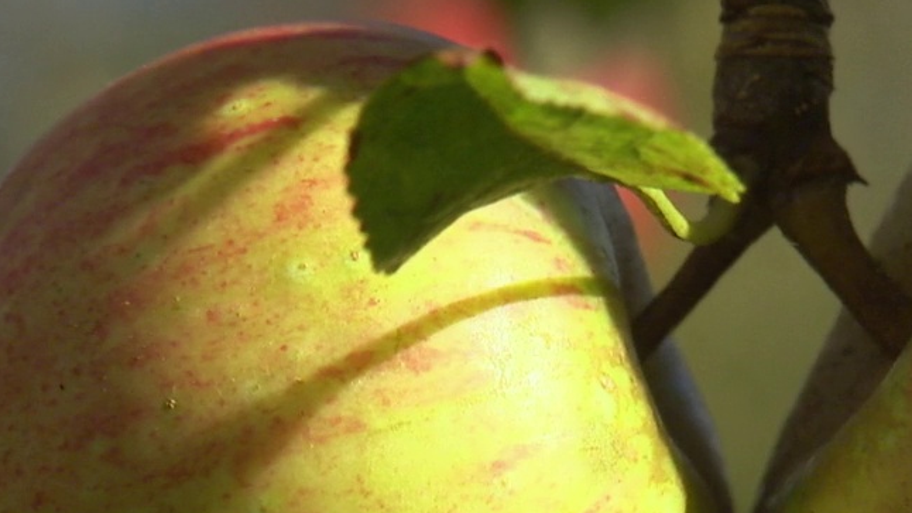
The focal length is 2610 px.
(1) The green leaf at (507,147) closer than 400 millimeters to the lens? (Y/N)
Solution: Y
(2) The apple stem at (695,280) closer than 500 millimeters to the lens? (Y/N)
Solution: Y
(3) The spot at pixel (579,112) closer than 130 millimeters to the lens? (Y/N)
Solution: N
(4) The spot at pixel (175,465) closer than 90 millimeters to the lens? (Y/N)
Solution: N
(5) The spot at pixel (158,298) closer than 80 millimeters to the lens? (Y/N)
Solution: N
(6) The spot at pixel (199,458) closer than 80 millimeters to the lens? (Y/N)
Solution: N
